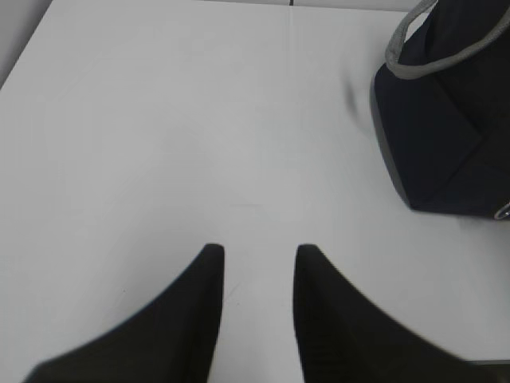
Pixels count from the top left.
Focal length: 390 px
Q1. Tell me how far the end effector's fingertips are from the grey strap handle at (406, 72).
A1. Distance is 35.1 cm.

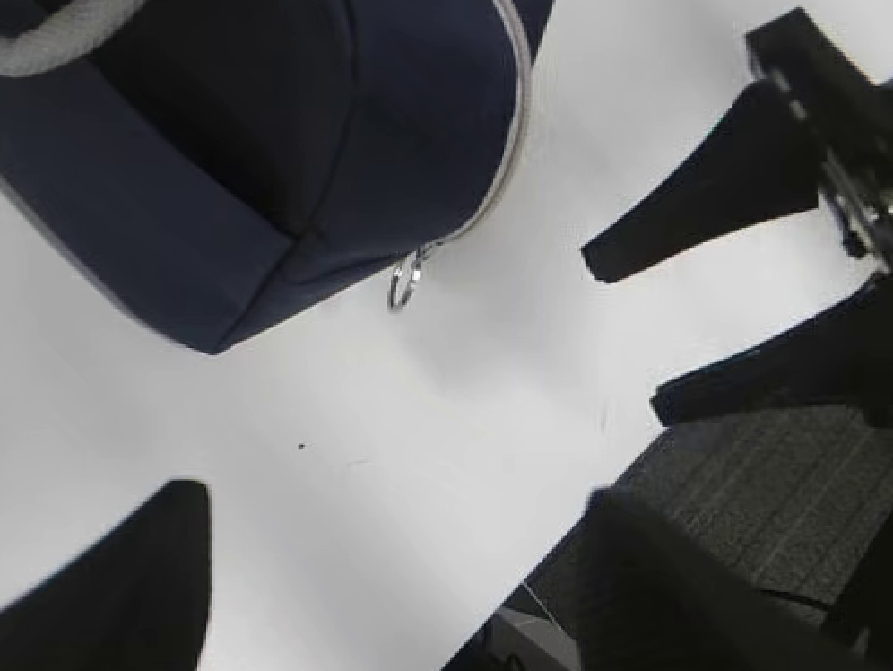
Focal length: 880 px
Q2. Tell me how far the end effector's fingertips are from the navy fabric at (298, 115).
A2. Distance is 10.7 cm.

